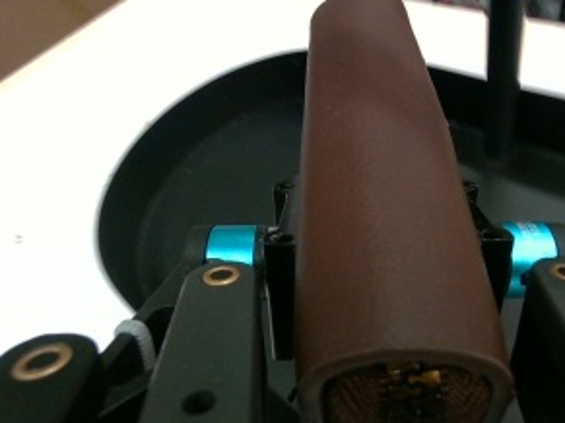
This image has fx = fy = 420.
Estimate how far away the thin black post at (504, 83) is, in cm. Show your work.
Actual size ≈ 1.1 cm
Endpoints: (487, 83), (519, 84)
Apparent size = √((519 − 487)² + (84 − 83)²) = 32 px
Depth = focal length × actual size ÷ apparent size = 420 × 1.1 ÷ 32 = 14.4 cm
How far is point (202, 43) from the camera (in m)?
0.311
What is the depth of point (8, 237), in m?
0.231
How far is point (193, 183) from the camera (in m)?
0.216
